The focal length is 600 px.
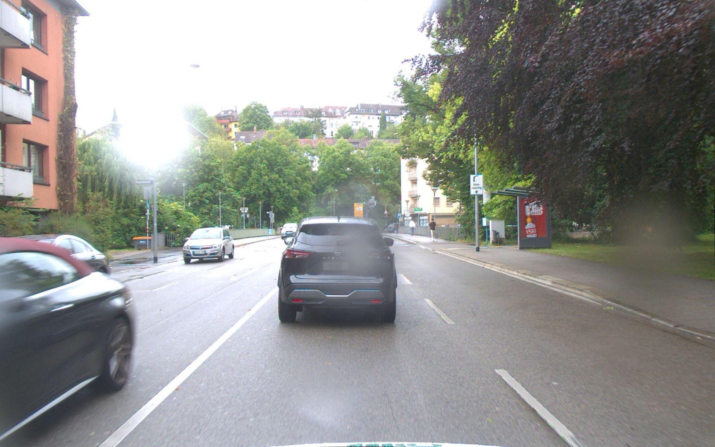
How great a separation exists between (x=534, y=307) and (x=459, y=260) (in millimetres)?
13384

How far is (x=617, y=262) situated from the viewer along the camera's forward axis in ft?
59.4

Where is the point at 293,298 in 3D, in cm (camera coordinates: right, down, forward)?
(-98, 104, 838)

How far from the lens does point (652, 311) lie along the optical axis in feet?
32.8

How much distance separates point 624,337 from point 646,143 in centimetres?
918

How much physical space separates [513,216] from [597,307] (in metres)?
23.4

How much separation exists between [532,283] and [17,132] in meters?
20.3

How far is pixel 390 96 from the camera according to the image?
4227cm

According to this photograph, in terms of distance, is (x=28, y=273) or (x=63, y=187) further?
(x=63, y=187)

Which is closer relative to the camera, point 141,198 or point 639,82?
point 639,82

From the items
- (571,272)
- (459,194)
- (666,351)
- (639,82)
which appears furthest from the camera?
(459,194)

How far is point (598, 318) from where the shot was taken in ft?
32.2

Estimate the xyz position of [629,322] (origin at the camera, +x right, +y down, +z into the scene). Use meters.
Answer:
(4.15, 1.52, 9.40)

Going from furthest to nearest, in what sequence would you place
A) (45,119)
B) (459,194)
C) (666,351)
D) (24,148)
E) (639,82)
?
(459,194), (45,119), (24,148), (639,82), (666,351)

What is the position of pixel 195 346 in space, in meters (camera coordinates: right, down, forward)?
(-2.12, 1.52, 7.57)

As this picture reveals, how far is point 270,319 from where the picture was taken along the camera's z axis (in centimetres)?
968

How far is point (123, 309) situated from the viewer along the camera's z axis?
18.6ft

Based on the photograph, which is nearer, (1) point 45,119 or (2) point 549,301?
(2) point 549,301

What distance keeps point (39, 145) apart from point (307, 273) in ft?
72.4

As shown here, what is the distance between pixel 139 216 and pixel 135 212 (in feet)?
1.74

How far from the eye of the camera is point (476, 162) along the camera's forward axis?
37430 millimetres

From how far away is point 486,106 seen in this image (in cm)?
1825

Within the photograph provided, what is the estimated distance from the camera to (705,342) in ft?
26.1
